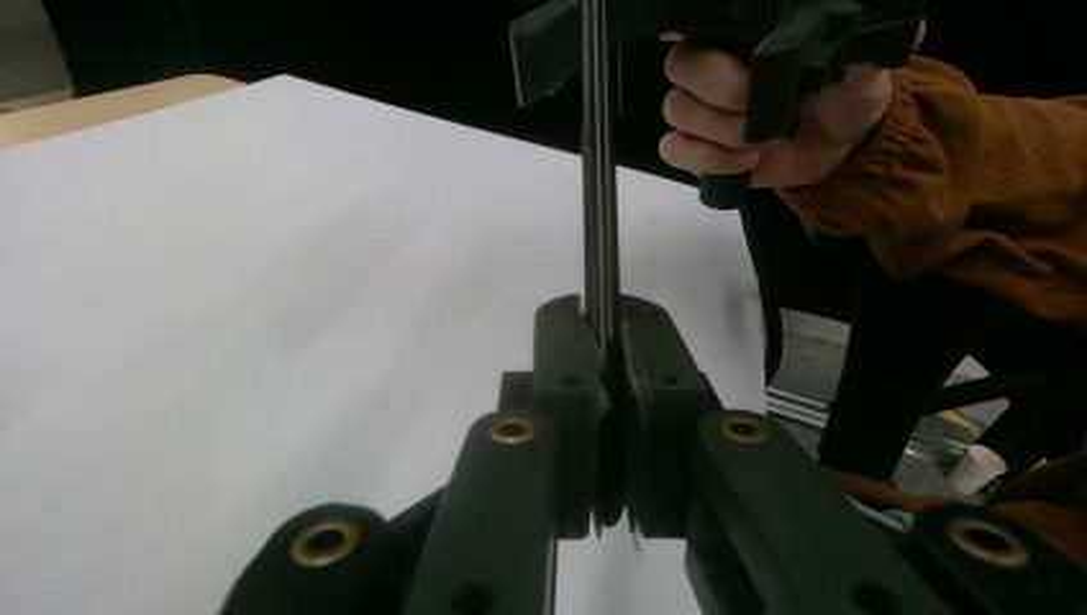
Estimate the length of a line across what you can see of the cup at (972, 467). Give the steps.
Real size ≈ 10.0 cm
Endpoints: (952, 481), (993, 454)
Size in pixels = sqrt((993 - 952)^2 + (481 - 454)^2) = 49 px
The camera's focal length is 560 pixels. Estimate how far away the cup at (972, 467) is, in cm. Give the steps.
Depth = focal length * real size / size in pixels = 560 * 10.0 / 49 = 114.3 cm
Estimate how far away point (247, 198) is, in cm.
36.4
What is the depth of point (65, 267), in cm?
27.7
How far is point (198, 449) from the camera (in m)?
0.209
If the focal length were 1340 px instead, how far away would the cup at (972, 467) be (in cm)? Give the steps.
Depth = focal length * real size / size in pixels = 1340 * 10.0 / 49 = 273.5 cm
